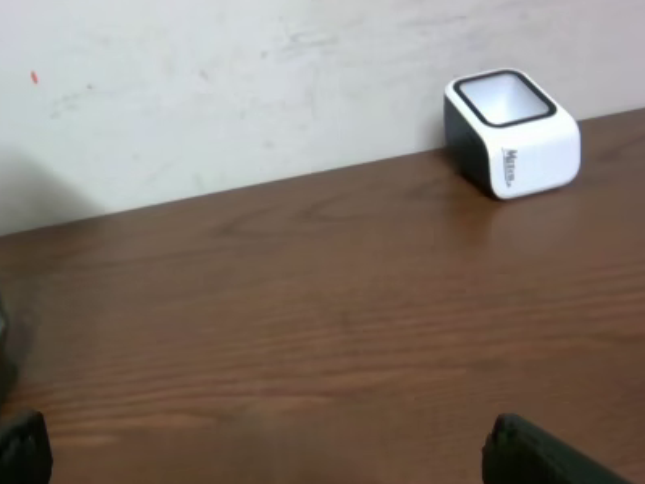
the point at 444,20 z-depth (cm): 56.7
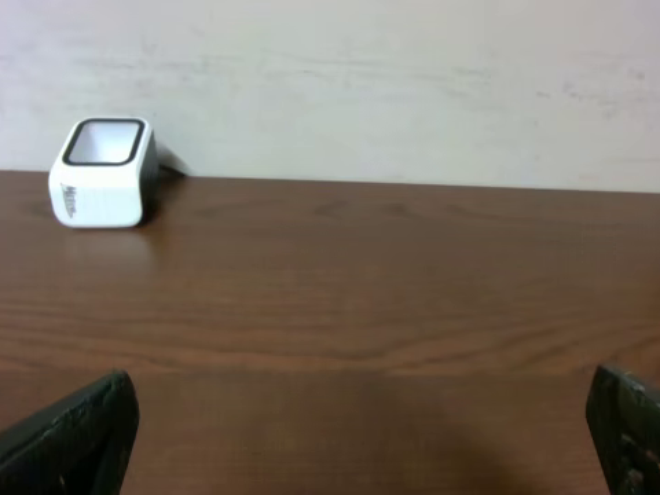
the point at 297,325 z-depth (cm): 36.3
